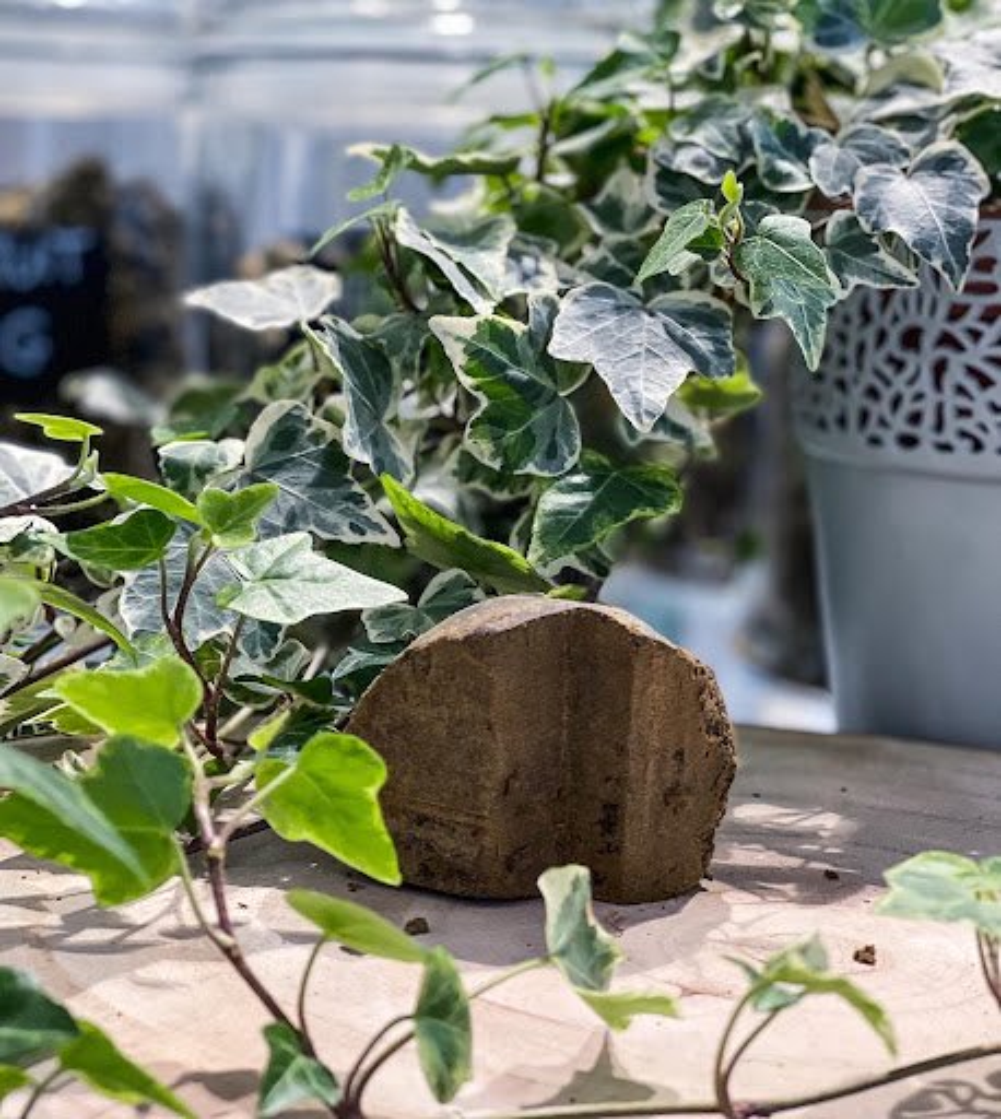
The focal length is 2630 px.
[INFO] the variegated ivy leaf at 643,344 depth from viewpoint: 24 inches
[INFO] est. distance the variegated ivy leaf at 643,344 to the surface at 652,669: 4 inches
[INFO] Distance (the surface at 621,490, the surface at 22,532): 5 inches
